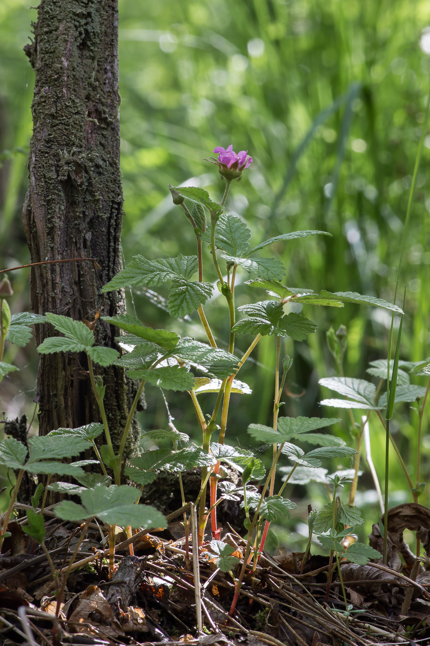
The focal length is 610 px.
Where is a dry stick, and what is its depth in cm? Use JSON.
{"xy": [196, 566], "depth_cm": 31.8}
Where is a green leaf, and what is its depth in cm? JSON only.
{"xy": [112, 508], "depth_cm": 27.9}
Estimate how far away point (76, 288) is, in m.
0.413
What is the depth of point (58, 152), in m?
0.409
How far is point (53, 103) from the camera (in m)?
0.410
